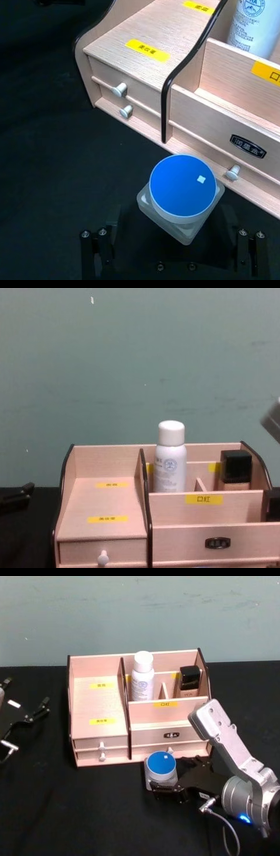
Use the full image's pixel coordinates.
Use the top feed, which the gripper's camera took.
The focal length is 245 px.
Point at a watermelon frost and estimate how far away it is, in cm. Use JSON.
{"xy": [183, 191], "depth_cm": 19.0}
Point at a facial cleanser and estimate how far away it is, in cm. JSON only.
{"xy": [263, 17], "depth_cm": 18.9}
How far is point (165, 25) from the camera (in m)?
0.27
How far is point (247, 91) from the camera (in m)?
0.23
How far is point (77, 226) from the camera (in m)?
0.23
